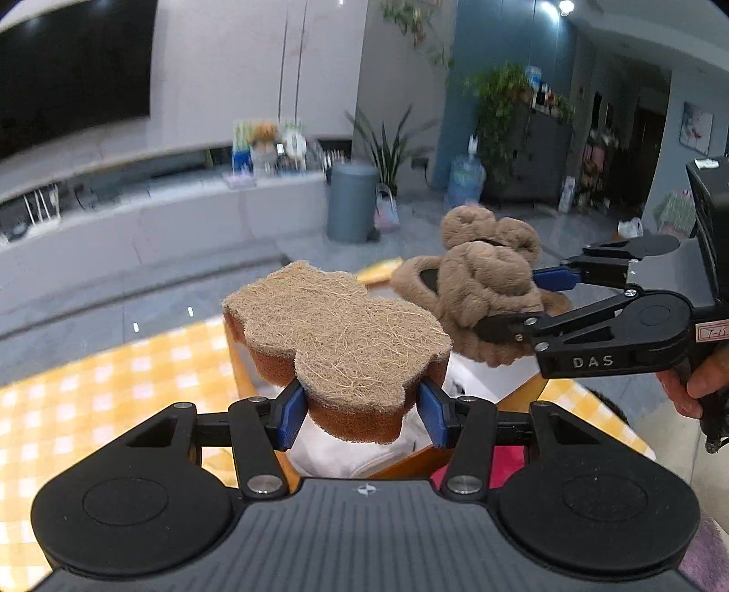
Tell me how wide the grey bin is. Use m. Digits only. 0.24
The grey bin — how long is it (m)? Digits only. 0.42
